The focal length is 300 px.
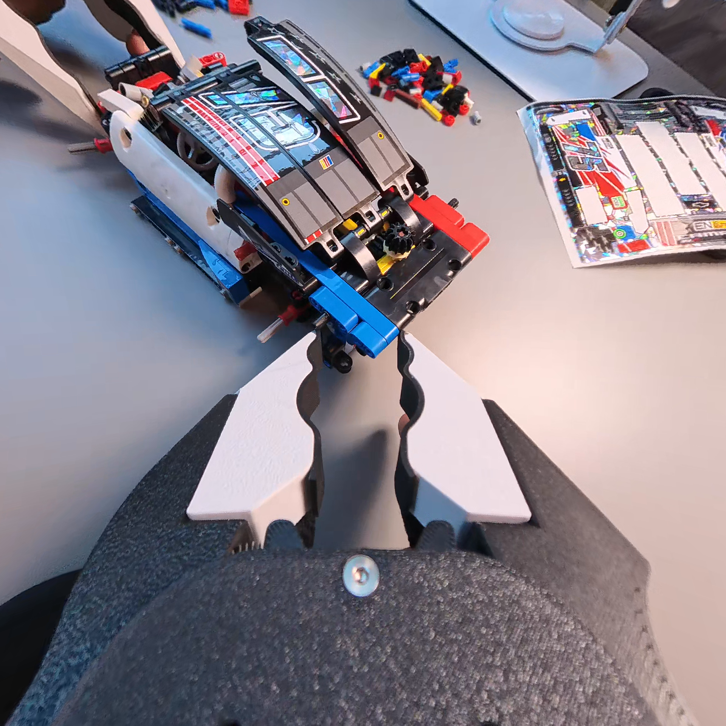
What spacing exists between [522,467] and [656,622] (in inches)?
6.41

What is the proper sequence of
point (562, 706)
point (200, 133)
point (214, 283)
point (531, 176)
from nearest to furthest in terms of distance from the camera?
point (562, 706), point (200, 133), point (214, 283), point (531, 176)

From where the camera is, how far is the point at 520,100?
272 mm

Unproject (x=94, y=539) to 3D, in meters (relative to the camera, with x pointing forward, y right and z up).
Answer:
(0.131, -0.116, -0.076)

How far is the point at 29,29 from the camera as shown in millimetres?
159

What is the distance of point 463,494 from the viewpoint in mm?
66

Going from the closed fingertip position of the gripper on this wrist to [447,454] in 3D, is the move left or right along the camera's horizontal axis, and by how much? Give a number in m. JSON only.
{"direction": "right", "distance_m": 0.021}

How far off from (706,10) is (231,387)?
3.68 metres

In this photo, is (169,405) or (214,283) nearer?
(169,405)

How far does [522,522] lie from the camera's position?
0.06 m

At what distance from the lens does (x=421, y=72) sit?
0.26 meters

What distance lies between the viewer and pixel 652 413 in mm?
185

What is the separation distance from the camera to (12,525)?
0.425 ft

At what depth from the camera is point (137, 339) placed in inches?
6.36

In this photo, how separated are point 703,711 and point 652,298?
0.22 m

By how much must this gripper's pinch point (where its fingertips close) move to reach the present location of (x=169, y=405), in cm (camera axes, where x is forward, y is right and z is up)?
(0.0, -9.7, -3.6)

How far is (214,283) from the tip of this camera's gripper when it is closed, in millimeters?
93

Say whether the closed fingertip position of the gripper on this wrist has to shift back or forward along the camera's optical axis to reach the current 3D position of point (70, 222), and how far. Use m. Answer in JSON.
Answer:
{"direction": "forward", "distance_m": 0.026}

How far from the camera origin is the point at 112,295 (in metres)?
0.17

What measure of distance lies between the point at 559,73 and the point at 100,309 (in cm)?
42.5

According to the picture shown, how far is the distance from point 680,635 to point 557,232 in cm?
24.0

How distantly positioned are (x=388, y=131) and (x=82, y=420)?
0.20m

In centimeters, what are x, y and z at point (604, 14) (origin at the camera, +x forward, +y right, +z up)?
(34.0, 26.9, 38.9)

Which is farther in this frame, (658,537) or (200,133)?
(658,537)

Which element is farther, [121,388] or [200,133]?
[121,388]

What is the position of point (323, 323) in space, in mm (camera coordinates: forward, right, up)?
(135, -17, 17)

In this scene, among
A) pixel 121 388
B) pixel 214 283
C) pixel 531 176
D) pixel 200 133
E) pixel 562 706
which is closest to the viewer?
pixel 562 706
